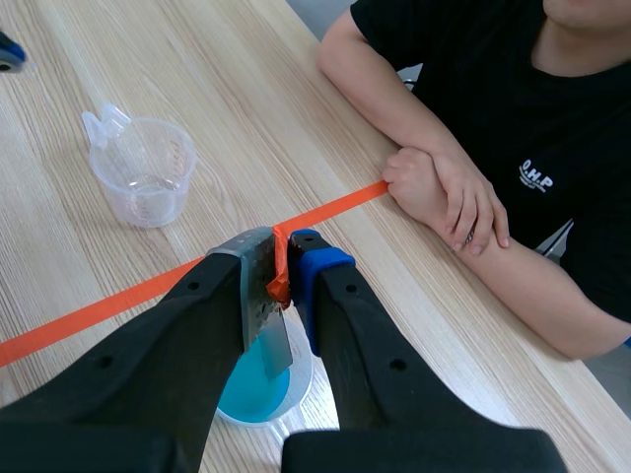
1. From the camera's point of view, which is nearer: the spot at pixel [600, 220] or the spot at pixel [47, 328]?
The spot at pixel [47, 328].
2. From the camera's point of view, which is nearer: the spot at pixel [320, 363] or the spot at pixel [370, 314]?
The spot at pixel [370, 314].
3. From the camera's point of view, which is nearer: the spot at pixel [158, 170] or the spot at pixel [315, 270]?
The spot at pixel [315, 270].
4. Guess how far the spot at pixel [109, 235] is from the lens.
15.9 inches.
